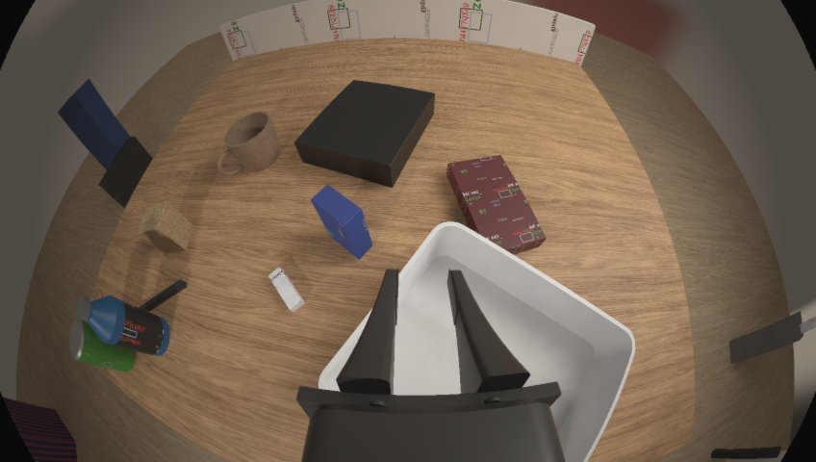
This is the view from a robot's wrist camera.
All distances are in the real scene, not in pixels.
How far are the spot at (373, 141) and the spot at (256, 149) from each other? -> 199 mm.
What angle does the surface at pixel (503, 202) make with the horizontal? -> 0 deg.
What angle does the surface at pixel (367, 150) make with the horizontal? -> 0 deg.
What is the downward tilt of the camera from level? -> 61 deg.
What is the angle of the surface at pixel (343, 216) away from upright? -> 89 deg.
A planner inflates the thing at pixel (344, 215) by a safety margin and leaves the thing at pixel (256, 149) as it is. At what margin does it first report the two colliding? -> 192 mm.
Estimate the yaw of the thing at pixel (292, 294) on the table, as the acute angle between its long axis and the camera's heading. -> 41 deg.
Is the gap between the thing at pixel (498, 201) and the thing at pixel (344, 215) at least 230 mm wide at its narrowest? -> No.
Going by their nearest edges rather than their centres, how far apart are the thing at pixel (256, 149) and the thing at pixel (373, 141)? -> 51 mm.
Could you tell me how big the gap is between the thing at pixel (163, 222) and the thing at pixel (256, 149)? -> 101 mm.
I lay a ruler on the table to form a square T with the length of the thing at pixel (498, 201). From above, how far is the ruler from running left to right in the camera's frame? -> 12 deg.
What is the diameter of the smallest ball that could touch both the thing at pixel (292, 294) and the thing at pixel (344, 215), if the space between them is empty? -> 82 mm.
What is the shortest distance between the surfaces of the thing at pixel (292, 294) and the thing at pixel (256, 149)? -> 203 mm.
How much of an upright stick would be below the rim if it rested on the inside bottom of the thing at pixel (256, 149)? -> 73 mm.
